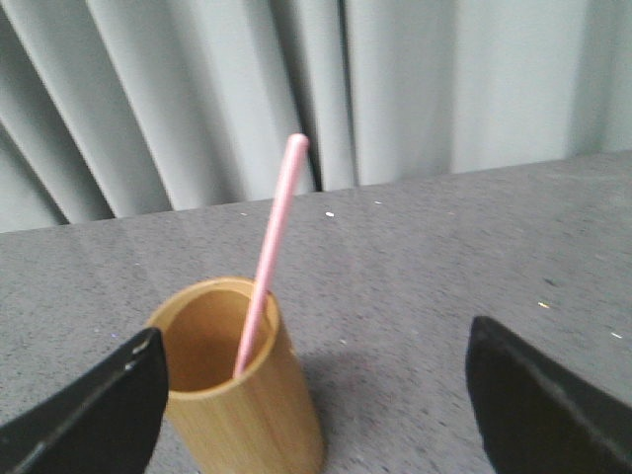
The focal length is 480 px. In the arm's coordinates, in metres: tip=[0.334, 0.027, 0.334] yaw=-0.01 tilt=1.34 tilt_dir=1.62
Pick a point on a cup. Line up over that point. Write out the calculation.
Cup: pixel (251, 424)
Spot straight below the gripper: below the picture
Error right in the picture ≈ -0.065 m
Error up in the picture ≈ 0.068 m
Picture right, in the arm's axes = (cos(yaw), sin(yaw)) = (cos(-0.01), sin(-0.01)) = (1.000, -0.010)
Picture up, in the arm's axes = (-sin(yaw), cos(yaw)) = (0.010, 1.000)
Move = error right · picture right + error up · picture up = -0.065 · (1.000, -0.010) + 0.068 · (0.010, 1.000) = (-0.064, 0.069) m
Goal = tip + move = (0.334, 0.027) + (-0.064, 0.069) = (0.270, 0.096) m
Length of the move = √((-0.064)² + 0.069²) = 0.094 m
Lined up to begin with (within 0.02 m)? 0.094 ≥ 0.02, so no
